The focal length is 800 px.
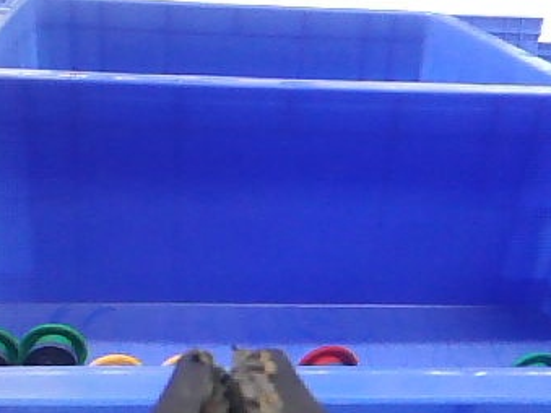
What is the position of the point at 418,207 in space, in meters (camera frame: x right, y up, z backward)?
(0.096, -0.001, -0.546)

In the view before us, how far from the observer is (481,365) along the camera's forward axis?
0.520 m

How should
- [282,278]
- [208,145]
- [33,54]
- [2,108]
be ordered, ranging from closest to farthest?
1. [2,108]
2. [208,145]
3. [282,278]
4. [33,54]

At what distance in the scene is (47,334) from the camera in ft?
1.460

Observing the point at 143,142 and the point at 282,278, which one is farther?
the point at 282,278

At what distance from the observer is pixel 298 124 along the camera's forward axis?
50.8 cm

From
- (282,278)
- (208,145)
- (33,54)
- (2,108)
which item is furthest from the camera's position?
(33,54)

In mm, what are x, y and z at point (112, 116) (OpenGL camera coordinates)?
(-99, 55, -486)

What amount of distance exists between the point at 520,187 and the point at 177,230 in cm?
23.2

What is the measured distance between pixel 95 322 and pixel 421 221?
229mm

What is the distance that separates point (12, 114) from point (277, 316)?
0.218 metres

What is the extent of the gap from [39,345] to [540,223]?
13.54 inches

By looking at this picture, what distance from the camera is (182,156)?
1.652ft

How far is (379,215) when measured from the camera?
0.543 meters

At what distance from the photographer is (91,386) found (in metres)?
0.204

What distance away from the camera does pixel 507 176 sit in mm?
547

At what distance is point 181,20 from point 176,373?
0.692 meters

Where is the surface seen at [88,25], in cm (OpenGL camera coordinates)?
(-17.7, 17.1, -75.4)

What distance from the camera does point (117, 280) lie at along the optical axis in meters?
0.531

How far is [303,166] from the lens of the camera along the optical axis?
1.707ft

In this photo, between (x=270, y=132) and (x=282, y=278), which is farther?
(x=282, y=278)

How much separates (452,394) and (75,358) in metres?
0.271

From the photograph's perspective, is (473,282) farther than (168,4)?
No
